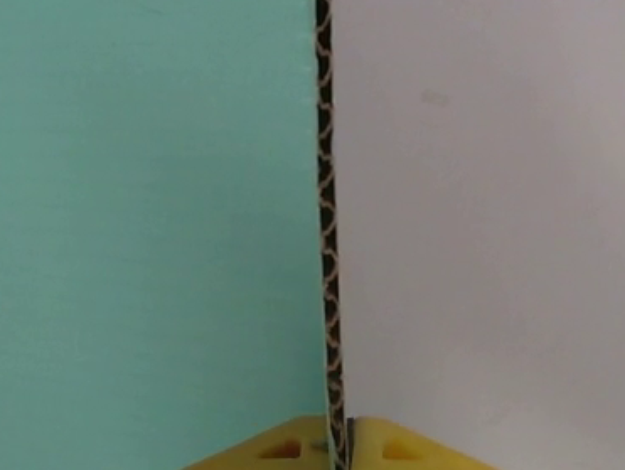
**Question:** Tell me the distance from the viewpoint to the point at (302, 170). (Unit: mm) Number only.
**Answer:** 174

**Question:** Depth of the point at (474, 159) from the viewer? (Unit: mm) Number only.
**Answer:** 186

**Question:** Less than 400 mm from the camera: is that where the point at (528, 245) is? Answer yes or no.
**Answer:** yes

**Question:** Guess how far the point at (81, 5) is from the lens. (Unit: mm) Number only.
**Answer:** 174

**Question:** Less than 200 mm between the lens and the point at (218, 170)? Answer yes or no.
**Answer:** yes

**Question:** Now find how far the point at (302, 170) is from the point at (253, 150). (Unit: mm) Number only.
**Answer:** 14

